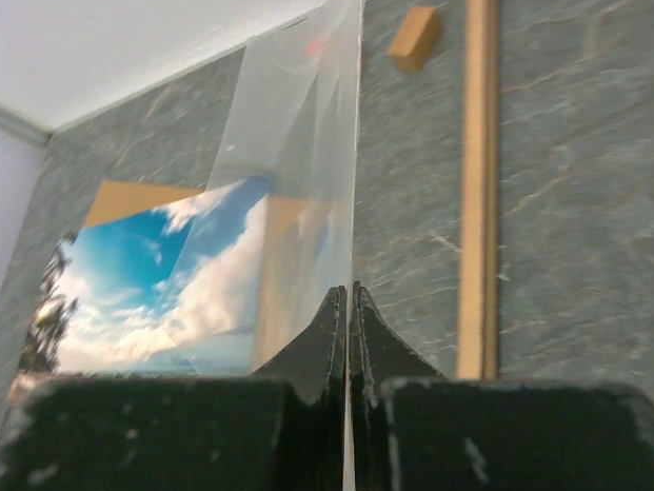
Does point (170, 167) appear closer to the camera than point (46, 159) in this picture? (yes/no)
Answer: Yes
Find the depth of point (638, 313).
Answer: About 25.1 cm
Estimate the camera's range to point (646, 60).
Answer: About 29.4 cm
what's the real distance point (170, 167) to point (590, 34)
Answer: About 46.8 cm
